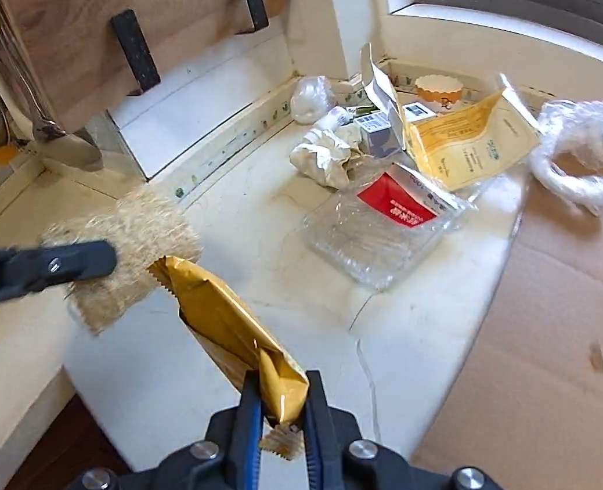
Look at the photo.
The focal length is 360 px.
Prompt: Check the photo: how much farther is the yellow paper packet at 466,144 than the pale counter at 176,382? Measure in centimeters.
Response: about 6.7 centimeters

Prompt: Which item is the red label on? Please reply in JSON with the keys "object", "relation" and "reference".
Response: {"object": "red label", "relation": "on", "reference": "clear plastic packaging"}

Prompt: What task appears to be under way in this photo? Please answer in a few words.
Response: Clearing up discarded packaging

Prompt: From where this photo was taken, how far away is the spot at pixel 291,445? Measure in centimeters.
Response: about 10.6 centimeters

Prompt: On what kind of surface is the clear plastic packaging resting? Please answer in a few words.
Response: A cracked, whitish countertop or ledge

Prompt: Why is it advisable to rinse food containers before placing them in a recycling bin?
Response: Rinsing removes food residue that could contaminate other recyclable materials and attract pests.

